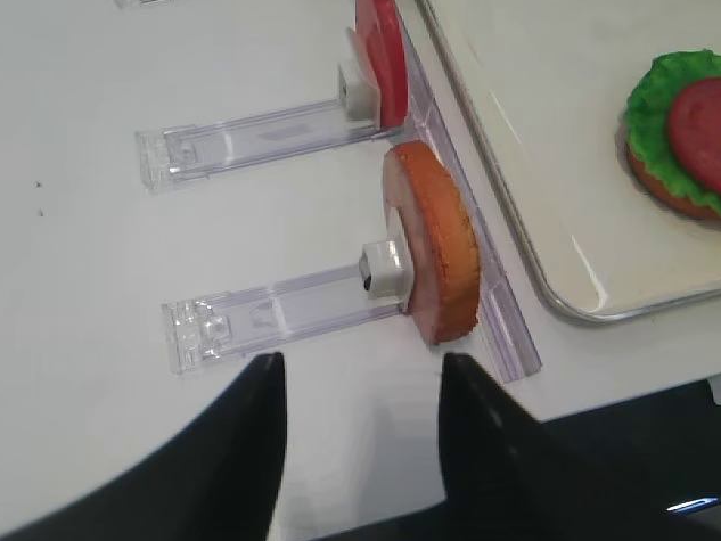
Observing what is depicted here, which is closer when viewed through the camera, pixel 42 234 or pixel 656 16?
pixel 42 234

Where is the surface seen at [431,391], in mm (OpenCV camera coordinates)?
(36, 62, 292)

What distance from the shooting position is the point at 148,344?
0.300 metres

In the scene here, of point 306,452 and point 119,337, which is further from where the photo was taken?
point 119,337

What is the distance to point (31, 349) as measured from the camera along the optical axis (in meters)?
0.298

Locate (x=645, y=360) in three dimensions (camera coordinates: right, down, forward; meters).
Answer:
(0.150, 0.047, 0.299)

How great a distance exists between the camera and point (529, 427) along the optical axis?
88 millimetres

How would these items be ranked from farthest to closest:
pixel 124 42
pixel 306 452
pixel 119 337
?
pixel 124 42 → pixel 119 337 → pixel 306 452

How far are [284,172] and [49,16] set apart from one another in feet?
0.684

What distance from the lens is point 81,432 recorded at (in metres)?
0.283

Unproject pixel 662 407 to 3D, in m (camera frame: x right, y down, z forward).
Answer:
(0.155, 0.070, 0.293)

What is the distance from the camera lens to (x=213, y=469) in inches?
2.94

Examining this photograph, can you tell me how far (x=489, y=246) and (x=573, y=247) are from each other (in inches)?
1.94

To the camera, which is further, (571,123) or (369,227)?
(571,123)

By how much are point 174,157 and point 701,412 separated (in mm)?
326

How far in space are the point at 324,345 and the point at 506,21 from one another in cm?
25.7

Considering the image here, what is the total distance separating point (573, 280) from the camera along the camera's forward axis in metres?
0.316

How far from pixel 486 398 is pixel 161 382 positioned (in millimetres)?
235

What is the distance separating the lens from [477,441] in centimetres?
9.0

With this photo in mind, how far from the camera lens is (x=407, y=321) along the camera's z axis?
1.000 ft

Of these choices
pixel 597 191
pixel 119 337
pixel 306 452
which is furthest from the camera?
pixel 597 191

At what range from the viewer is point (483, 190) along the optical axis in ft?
1.099

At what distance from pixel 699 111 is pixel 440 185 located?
0.198 meters
